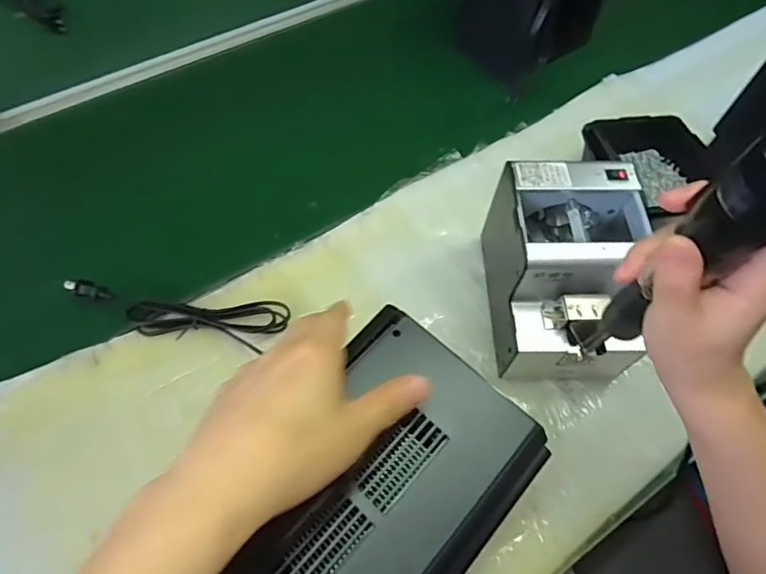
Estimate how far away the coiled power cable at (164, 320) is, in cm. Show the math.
Endpoints: (65, 290), (290, 316)
Actual span: about 24.7 cm
Span in pixels = sqrt((290 - 65)^2 + (316 - 290)^2) = 226 px
Focal length: about 500 px
Distance = focal length * actual span / span in pixels = 500 * 24.7 / 226 = 54.6 cm
